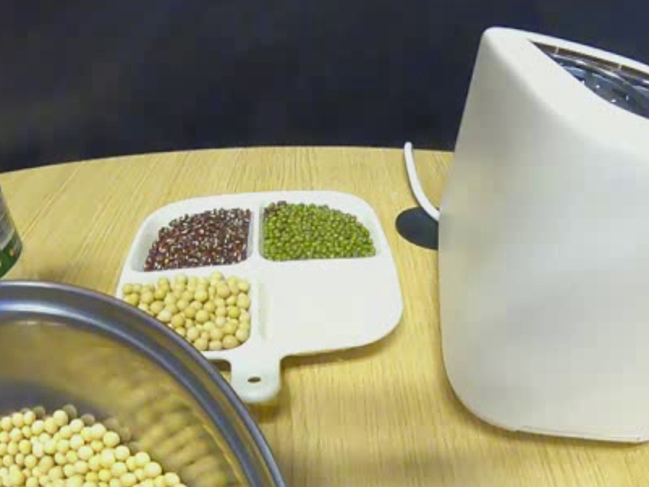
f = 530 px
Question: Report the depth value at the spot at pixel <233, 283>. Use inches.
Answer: 11.0 in, roughly.

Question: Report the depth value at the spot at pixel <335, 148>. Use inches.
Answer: 19.9 in, roughly.

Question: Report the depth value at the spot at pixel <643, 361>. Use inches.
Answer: 6.5 in, roughly.

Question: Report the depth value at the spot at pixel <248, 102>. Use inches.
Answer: 20.4 in, roughly.

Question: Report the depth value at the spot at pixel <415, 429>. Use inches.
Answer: 8.3 in, roughly.

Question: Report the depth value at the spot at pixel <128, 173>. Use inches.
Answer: 18.0 in, roughly.

